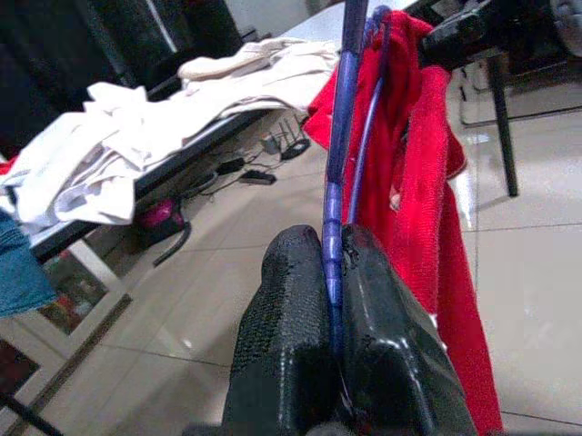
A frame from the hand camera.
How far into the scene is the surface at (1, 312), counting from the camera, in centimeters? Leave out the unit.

43.4

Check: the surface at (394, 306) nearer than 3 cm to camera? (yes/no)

no

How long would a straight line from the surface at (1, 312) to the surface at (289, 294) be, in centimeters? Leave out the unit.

51.4

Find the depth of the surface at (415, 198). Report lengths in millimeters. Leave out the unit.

168

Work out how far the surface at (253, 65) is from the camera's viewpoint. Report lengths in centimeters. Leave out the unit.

68.5

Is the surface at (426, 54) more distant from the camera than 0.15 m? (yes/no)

yes

